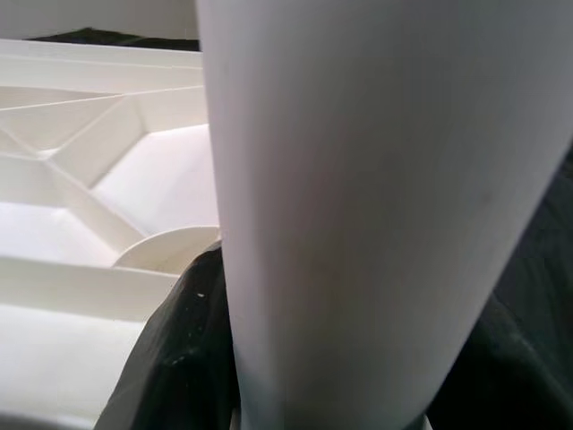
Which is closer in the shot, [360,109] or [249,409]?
[360,109]

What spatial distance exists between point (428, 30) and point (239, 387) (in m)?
0.06

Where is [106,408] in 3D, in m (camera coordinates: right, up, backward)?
(-0.027, -0.030, -0.055)

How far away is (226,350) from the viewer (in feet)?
0.19

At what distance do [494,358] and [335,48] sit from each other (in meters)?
0.05

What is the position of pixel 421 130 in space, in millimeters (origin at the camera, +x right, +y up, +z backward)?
(16, 10, -43)

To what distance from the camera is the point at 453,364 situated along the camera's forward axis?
58mm

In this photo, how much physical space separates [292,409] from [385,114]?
0.156 feet

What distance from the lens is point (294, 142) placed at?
47mm

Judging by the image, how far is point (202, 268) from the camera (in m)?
0.07

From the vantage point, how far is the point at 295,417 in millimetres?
59

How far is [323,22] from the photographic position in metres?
0.04

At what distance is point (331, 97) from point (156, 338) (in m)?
0.04

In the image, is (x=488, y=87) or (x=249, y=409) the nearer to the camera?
(x=488, y=87)

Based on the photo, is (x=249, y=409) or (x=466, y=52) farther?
(x=249, y=409)

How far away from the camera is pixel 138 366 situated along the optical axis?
0.06 metres

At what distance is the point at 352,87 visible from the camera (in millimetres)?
42

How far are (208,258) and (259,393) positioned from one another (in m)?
0.03

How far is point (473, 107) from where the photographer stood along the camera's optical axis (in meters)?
0.04

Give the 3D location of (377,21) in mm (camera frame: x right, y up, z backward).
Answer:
(10, 20, -38)

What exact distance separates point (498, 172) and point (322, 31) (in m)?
0.03
